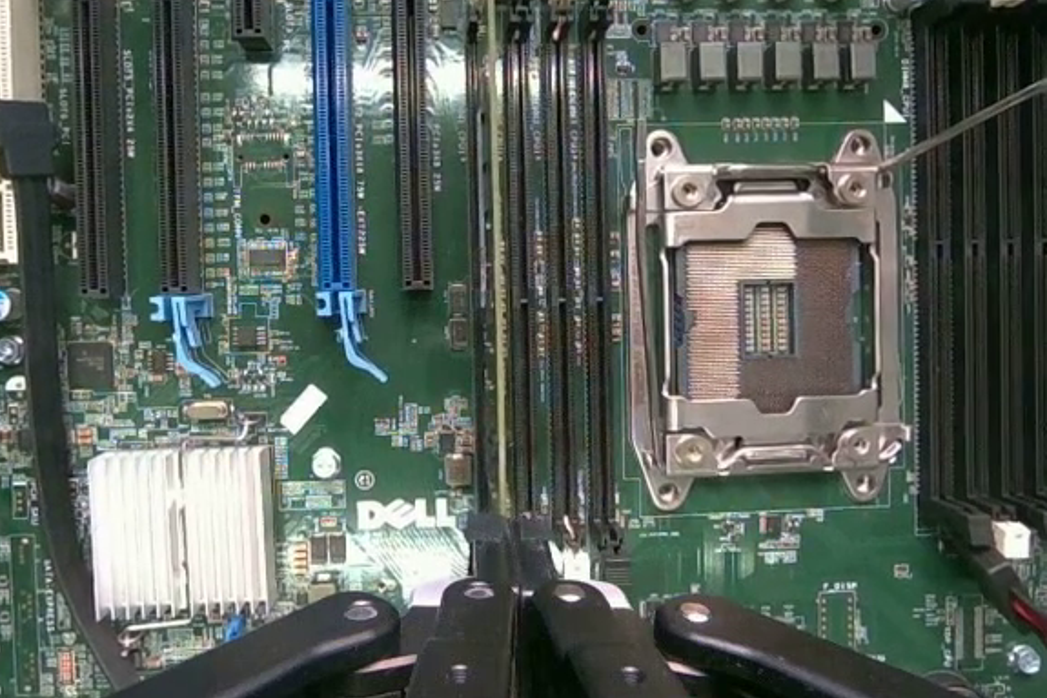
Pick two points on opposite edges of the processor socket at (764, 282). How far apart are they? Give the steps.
Real size ≈ 8.3 cm
Opposite edges: (761, 165), (771, 472)
Size in pixels = √((771 - 761)² + (472 - 165)²) = 307 px
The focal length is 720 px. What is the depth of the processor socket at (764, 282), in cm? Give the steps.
Depth = focal length × real size / size in pixels = 720 × 8.3 / 307 = 19.5 cm
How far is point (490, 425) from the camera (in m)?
0.192
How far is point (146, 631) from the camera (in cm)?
18.8
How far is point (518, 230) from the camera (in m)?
0.192
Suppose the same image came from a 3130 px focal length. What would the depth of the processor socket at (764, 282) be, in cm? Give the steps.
Depth = focal length × real size / size in pixels = 3130 × 8.3 / 307 = 84.6 cm
